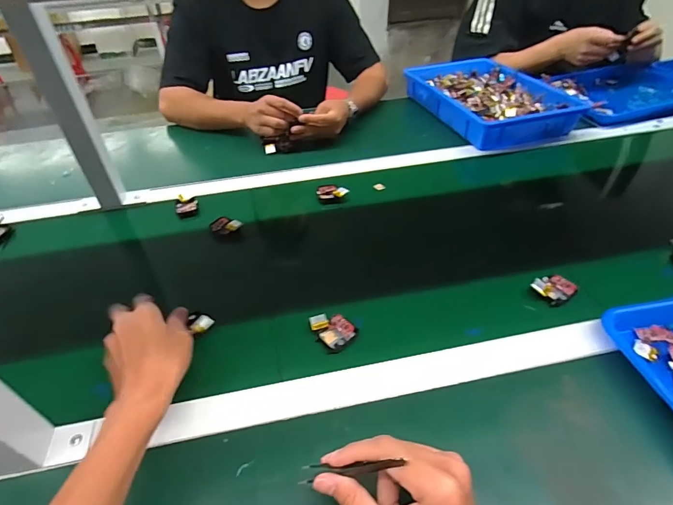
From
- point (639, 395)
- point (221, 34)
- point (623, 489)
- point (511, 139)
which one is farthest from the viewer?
point (221, 34)

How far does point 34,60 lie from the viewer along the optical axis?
1.611 feet

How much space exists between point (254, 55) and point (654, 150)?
86.56 inches

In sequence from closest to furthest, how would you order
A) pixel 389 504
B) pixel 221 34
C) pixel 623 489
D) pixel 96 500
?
1. pixel 96 500
2. pixel 389 504
3. pixel 623 489
4. pixel 221 34

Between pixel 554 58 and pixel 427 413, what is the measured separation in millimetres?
1028

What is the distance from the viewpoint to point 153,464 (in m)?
0.350

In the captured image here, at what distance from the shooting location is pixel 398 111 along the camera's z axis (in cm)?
93.7

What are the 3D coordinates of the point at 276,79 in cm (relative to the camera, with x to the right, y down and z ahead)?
(-15.4, -43.5, 95.9)

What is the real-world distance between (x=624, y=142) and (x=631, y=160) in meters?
0.110

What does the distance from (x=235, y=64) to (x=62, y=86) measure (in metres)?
0.472

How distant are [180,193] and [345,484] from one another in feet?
1.791

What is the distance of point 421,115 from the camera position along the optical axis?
3.004 ft

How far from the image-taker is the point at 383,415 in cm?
40.2

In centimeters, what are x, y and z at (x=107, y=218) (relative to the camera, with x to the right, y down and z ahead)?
(-41.4, -6.1, 66.9)

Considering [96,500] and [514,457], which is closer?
[96,500]

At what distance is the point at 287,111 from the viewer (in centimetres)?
75.6

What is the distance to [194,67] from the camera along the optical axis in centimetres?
90.0

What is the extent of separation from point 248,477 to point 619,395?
37.8cm

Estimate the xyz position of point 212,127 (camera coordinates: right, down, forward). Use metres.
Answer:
(-0.282, -0.281, 0.854)

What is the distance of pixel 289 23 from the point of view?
2.964ft

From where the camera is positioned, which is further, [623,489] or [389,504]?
[623,489]

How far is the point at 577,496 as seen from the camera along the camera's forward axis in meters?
0.348

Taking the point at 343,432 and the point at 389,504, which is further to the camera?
the point at 343,432
